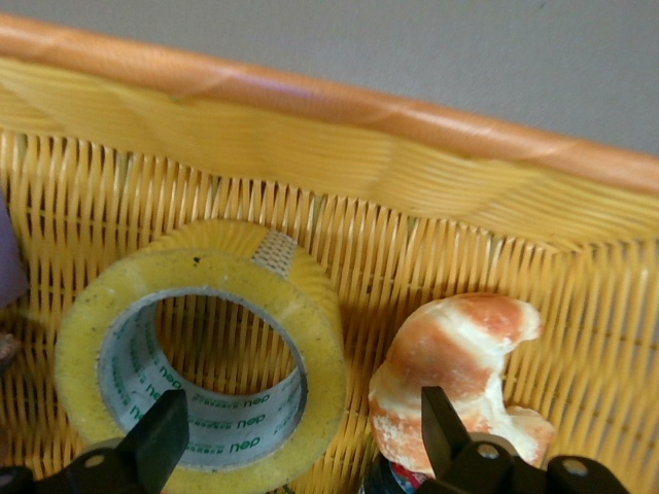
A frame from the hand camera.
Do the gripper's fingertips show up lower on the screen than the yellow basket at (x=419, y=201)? Yes.
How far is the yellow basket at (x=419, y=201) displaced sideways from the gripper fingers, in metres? My estimate is 0.046 m to the right.
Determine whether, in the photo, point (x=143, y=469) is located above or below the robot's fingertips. Point (x=143, y=469) appears below the robot's fingertips in the photo.
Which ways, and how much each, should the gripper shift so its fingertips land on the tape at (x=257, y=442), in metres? Should be 0.021 m to the left, 0.023 m down and 0.003 m forward.
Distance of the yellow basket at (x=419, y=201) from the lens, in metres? Estimated at 0.159 m.
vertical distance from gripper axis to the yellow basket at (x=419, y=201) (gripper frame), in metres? 0.079 m up.
